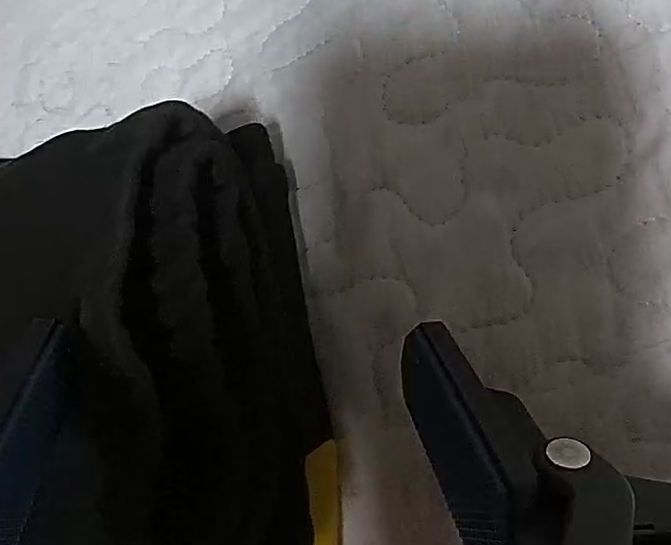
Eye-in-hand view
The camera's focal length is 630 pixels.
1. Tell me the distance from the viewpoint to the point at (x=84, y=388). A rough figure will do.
Looks like 4 inches.
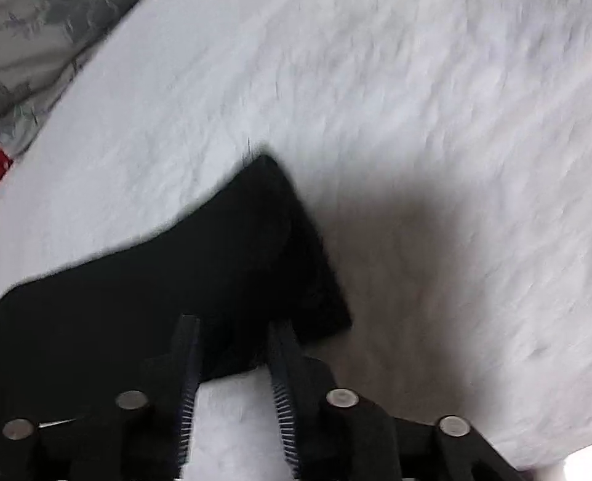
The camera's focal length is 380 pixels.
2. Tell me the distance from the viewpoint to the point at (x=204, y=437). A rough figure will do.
Looks like 7 inches.
